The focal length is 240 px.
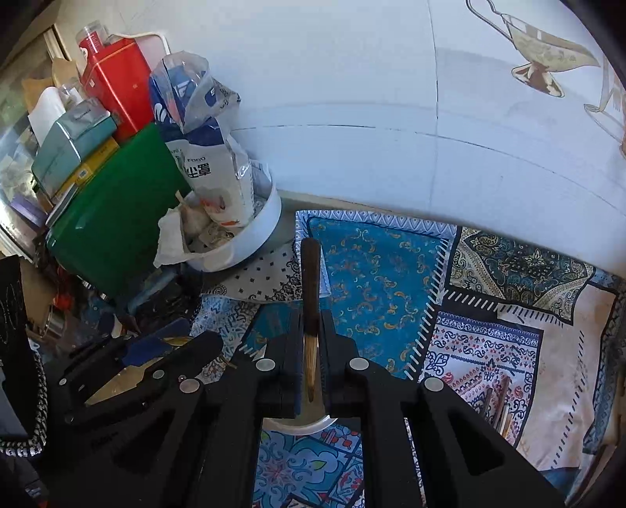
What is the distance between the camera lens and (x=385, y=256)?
332 millimetres

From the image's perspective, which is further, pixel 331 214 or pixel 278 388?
pixel 331 214

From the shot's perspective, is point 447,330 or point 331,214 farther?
point 331,214

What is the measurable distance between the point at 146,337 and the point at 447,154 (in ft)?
1.012

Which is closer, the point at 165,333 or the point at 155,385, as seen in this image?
the point at 155,385

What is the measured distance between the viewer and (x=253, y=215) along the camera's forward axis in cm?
29.8

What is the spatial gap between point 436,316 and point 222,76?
0.418 meters

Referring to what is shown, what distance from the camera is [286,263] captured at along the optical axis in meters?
0.360

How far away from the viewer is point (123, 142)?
1.004 feet

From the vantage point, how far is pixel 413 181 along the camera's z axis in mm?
258

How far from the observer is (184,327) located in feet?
0.494

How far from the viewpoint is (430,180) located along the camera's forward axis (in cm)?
24.3

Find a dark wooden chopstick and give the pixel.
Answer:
[311, 297]

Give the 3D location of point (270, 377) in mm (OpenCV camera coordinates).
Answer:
(-12, 39, 72)

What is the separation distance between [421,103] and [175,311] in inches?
15.91

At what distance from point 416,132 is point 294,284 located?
254 mm

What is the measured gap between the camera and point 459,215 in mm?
256

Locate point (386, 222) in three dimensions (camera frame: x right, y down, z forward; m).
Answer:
(0.105, -0.047, 0.301)
